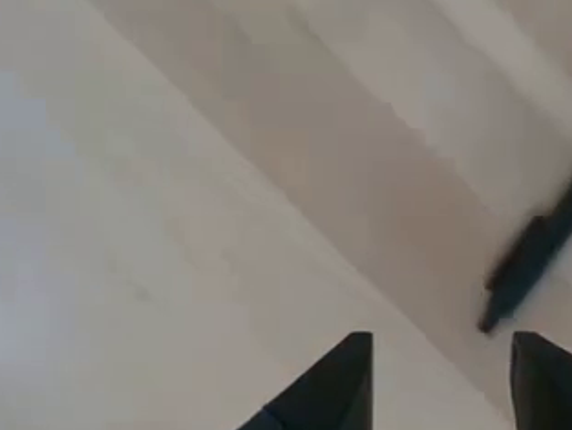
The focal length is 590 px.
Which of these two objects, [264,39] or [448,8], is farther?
[264,39]

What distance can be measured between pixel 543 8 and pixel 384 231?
0.088 m

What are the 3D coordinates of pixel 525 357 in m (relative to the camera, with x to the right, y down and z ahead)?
(0.042, 0.025, 0.098)

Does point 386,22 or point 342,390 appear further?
point 386,22

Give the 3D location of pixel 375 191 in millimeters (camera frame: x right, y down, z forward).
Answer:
(31, -8, 206)

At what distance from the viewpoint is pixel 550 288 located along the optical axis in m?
0.186

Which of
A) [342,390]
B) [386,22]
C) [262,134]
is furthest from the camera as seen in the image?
[262,134]

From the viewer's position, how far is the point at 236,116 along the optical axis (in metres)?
0.224

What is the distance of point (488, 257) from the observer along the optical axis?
193mm

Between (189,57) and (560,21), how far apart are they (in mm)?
129

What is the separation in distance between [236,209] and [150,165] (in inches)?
1.53

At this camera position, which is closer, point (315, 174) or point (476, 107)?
point (476, 107)

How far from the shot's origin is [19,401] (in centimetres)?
29.7

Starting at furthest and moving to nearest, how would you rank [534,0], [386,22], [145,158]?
[145,158] → [386,22] → [534,0]

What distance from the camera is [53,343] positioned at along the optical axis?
280 millimetres

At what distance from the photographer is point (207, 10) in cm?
22.1

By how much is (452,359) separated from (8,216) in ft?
0.643

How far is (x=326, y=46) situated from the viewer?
8.07 inches

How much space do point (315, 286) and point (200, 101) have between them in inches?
3.13

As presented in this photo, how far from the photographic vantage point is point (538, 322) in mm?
189

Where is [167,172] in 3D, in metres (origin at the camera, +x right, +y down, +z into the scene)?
(-0.044, -0.016, 0.240)

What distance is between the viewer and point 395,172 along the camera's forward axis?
0.663 ft

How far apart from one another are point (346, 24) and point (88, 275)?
149 mm
